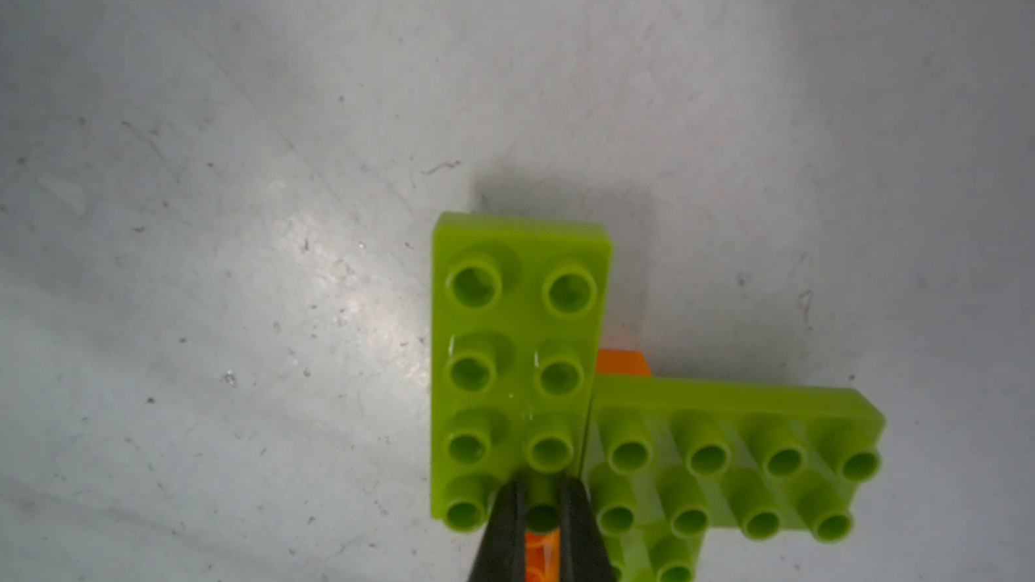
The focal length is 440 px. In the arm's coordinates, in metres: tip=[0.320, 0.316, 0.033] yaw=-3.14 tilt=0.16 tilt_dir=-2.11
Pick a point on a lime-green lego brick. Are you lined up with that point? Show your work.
Lime-green lego brick: pixel (751, 458)
Spot straight below the gripper: (547, 510)
Error right in the image ≈ 0.044 m
Error up in the image ≈ 0.010 m
Image right, in the arm's axes = (cos(yaw), sin(yaw)) = (cos(-3.14), sin(-3.14)) = (-1.000, -0.002)
Image up, in the arm's axes = (-sin(yaw), cos(yaw)) = (0.002, -1.000)
Move = error right · image right + error up · image up = 0.044 · (-1.000, -0.002) + 0.010 · (0.002, -1.000) = (-0.044, -0.010) m
Target = tip + move = (0.320, 0.316) + (-0.044, -0.010) = (0.276, 0.306) m
Length of the move = √((-0.044)² + (-0.010)²) = 0.045 m
Lined up (within 0.02 m)? 0.045 ≥ 0.02, so no
